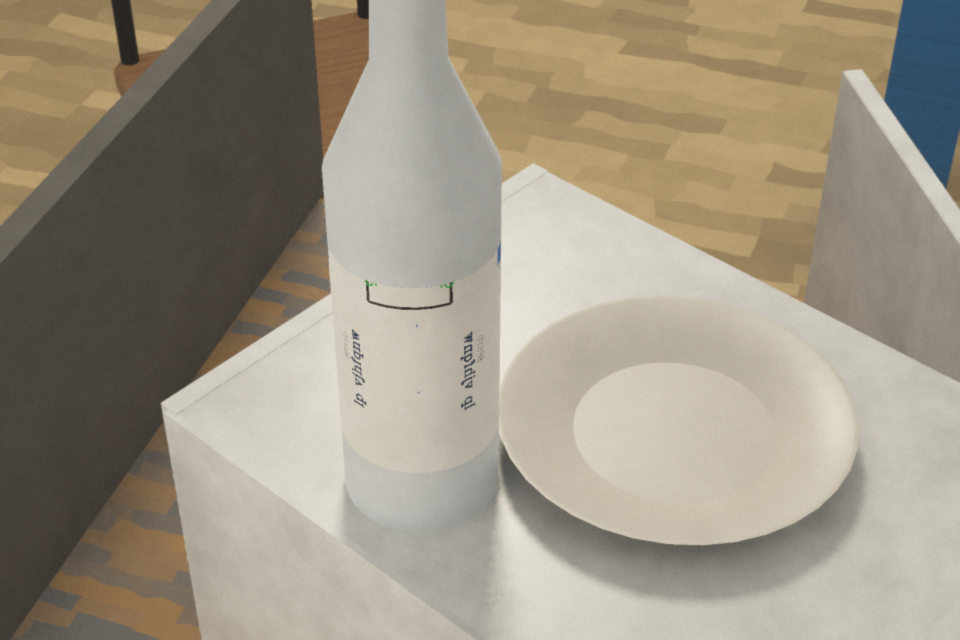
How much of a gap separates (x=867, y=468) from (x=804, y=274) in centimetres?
206.7

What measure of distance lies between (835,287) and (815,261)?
0.130 feet

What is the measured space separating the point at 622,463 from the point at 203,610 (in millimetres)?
280

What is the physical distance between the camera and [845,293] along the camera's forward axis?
45.11 inches

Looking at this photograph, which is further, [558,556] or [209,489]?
[209,489]

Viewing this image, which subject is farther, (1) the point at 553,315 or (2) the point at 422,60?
(1) the point at 553,315

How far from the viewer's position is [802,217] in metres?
2.969

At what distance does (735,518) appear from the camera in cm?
77.2

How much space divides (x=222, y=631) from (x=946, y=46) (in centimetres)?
209.6

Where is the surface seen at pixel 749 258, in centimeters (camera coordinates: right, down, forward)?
(47.3, -10.8, 287.7)

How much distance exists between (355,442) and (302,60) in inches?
26.55

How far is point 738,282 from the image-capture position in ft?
3.045

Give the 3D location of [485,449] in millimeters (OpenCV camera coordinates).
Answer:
(3, 61, 771)

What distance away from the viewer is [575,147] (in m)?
3.140

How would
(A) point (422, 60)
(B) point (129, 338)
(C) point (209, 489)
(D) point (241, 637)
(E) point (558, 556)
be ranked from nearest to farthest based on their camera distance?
(A) point (422, 60) < (E) point (558, 556) < (C) point (209, 489) < (D) point (241, 637) < (B) point (129, 338)

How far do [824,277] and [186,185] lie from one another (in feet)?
1.546

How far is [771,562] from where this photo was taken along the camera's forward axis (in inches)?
30.25

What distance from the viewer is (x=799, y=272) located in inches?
112.09

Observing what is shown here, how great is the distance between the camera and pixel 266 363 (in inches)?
34.46

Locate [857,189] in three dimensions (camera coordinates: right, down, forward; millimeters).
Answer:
(254, -88, 1101)

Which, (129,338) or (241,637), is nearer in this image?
(241,637)

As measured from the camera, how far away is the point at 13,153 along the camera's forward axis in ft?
10.248

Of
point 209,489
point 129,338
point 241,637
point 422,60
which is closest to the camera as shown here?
point 422,60
